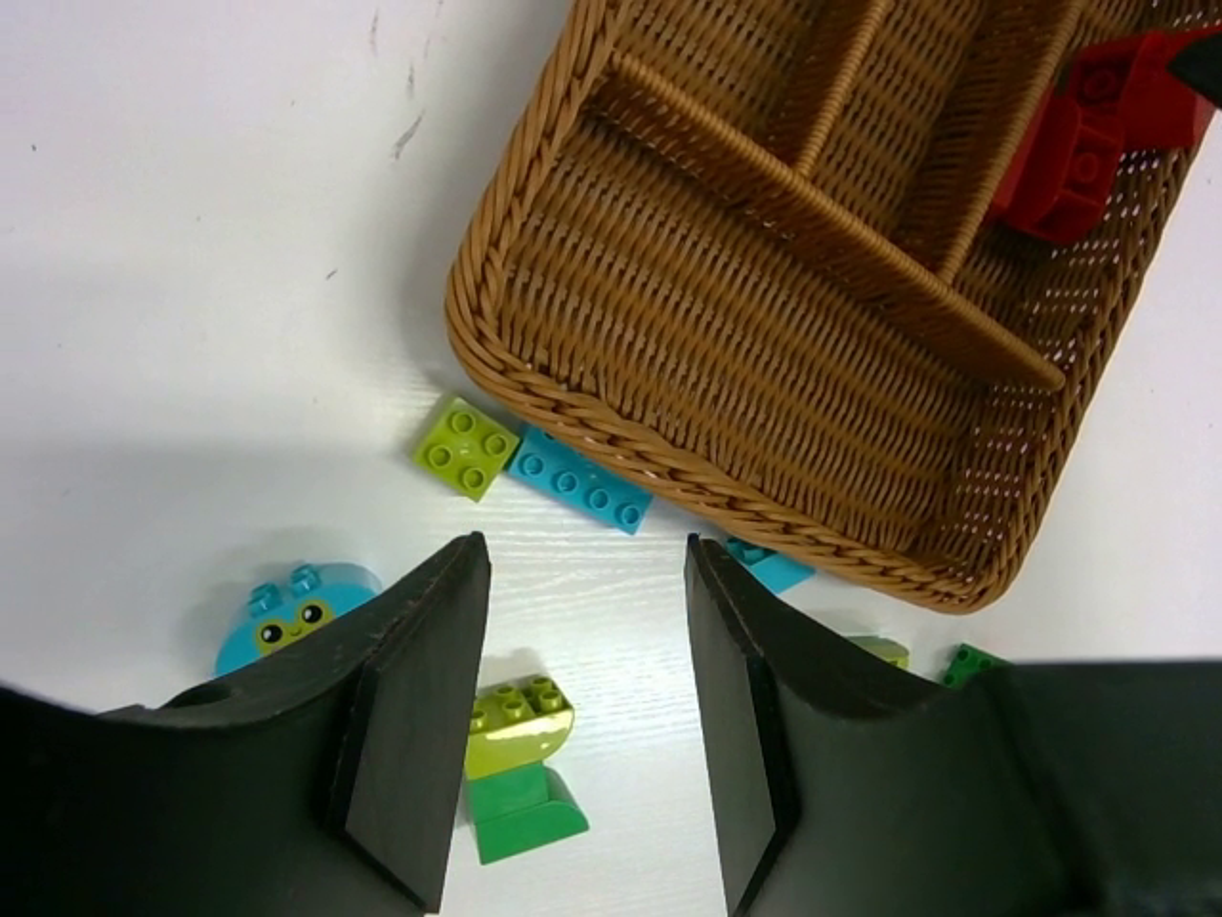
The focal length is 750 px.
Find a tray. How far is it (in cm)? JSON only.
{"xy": [732, 276], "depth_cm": 34.1}
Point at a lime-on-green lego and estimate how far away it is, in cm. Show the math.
Location: (468, 447)
Opposite edges: (434, 428), (500, 471)
Size in pixels = sqrt((500 - 434)^2 + (471 - 428)^2) = 79 px
True size: about 3.0 cm
Distance from the camera = focal length * true size / size in pixels = 750 * 3.0 / 79 = 28.5 cm
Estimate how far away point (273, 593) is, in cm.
27.4
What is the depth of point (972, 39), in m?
0.37
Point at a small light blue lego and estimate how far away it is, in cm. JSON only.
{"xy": [774, 568], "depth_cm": 33.6}
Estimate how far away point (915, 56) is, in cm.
36.0
